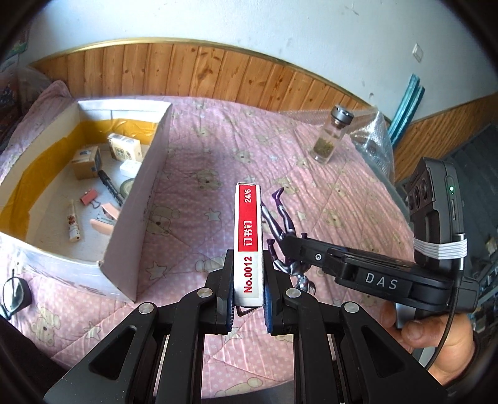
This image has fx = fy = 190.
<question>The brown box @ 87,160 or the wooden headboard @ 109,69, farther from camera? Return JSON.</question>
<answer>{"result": "wooden headboard"}</answer>
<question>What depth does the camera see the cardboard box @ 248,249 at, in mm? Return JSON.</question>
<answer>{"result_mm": 92}</answer>
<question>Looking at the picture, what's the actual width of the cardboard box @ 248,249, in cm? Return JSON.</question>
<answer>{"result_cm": 1.4}</answer>
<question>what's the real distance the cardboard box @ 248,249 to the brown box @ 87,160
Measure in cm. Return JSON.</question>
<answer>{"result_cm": 33.5}</answer>
